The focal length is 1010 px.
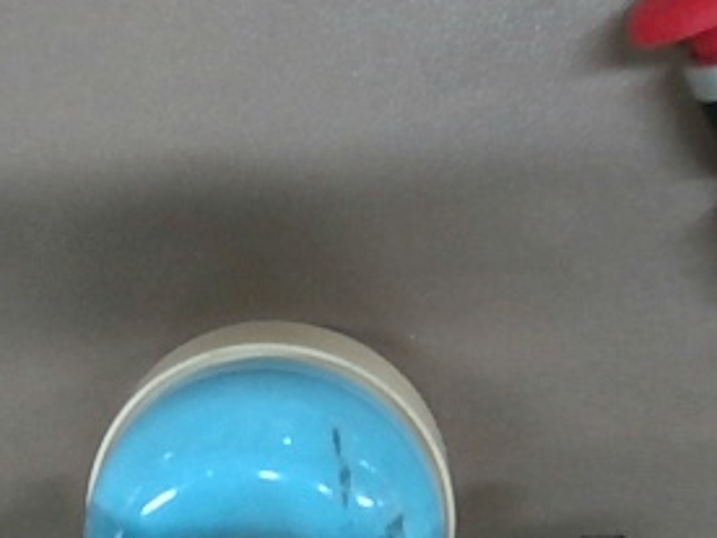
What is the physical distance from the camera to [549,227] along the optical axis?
0.580 feet

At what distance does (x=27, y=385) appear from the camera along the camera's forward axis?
0.184 meters

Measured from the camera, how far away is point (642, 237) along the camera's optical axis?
6.97 inches

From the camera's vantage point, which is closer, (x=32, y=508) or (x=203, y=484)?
(x=203, y=484)

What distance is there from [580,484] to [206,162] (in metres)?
0.089

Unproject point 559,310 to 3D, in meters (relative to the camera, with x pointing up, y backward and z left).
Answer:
(-0.007, -0.180, -0.036)

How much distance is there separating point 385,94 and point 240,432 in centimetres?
6.2

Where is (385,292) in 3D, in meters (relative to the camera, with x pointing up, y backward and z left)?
(-0.004, -0.180, -0.005)

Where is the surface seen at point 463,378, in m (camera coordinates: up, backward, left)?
(-0.019, -0.183, -0.019)

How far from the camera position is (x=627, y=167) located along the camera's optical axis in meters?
0.174

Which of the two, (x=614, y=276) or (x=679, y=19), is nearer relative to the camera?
(x=679, y=19)

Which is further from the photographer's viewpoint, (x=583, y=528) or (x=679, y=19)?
(x=583, y=528)

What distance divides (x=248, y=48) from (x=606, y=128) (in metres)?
0.063

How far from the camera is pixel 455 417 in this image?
0.184m

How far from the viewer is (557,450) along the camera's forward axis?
0.608 ft

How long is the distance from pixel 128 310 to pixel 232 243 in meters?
0.023

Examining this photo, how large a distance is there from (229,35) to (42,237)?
0.049 metres

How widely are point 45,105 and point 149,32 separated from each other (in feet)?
0.073

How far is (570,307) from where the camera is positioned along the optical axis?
0.180 metres

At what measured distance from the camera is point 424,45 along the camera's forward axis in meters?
0.170

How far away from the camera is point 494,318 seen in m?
0.180
